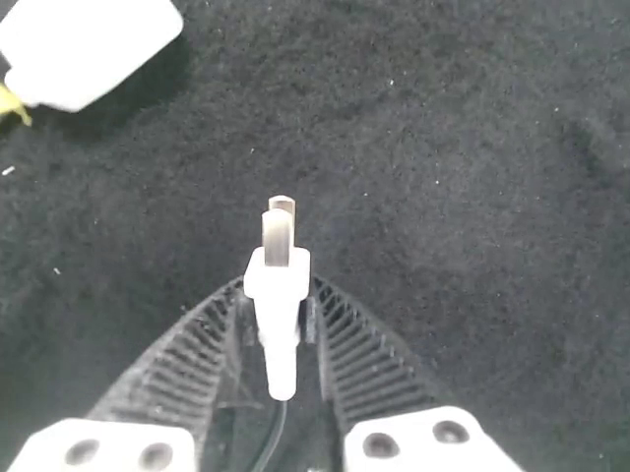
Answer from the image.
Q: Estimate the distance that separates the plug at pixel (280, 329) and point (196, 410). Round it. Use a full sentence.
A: The estimated distance from point (196, 410) to the plug at pixel (280, 329) is 4 cm.
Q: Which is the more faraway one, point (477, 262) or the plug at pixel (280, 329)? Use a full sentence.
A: Ranking point (477, 262) and the plug at pixel (280, 329) by depth, the farther comes out as point (477, 262).
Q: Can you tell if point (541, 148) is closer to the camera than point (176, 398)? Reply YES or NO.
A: NO
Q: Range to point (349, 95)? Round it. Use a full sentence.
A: Seen from the camera, point (349, 95) lies at a depth of 15 cm.
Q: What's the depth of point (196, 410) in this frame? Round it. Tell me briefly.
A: The z-distance from the camera to point (196, 410) is 8 cm.
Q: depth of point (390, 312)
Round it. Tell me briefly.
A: The camera depth at point (390, 312) is 16 cm.
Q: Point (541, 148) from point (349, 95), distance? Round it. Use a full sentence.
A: In the real scene, point (541, 148) and point (349, 95) are separated by 7 cm, point to point.
